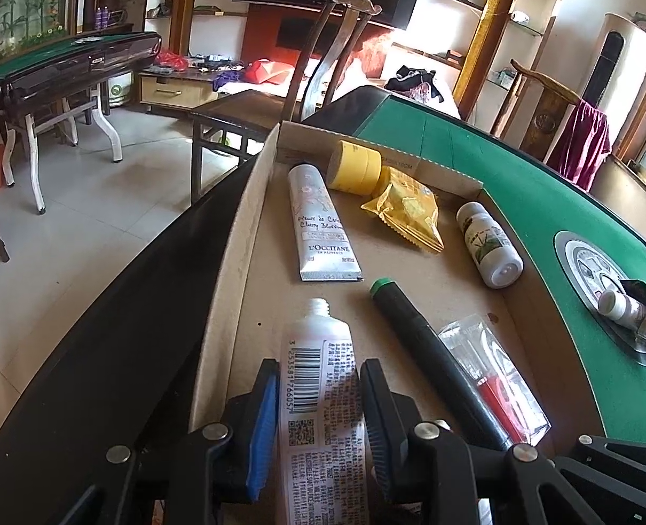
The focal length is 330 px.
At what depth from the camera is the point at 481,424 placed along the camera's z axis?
130 millimetres

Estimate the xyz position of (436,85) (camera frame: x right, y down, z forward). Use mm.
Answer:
(625, -991, 1562)

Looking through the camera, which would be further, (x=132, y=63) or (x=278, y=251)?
(x=132, y=63)

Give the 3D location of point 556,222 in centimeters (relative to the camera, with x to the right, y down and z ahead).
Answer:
(34.0, -6.3, 39.1)

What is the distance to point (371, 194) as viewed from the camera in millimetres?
251

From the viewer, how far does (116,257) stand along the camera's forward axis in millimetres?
1094

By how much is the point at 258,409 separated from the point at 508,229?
9.68 inches

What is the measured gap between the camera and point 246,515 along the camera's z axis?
3.72 inches

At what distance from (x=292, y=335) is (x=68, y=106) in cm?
207.0

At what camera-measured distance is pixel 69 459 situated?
9.1 centimetres

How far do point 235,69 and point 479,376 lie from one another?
250.1 cm

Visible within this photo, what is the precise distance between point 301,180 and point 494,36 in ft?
7.156

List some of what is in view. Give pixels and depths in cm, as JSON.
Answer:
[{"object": "round metal panel", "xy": [583, 264], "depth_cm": 32.4}, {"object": "shallow cardboard tray", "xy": [238, 244], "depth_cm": 15.5}, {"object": "white barcoded tube", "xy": [324, 405], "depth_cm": 10.2}, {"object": "yellow tape roll", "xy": [352, 167], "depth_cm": 23.5}, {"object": "yellow snack packet", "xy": [405, 211], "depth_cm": 22.0}, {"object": "small white bottle", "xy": [489, 244], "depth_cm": 22.2}]

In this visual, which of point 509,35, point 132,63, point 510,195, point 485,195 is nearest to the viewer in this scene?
point 485,195

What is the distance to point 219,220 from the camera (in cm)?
21.8

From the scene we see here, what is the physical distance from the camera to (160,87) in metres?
1.971

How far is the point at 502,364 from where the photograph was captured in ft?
0.524

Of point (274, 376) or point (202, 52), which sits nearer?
point (274, 376)
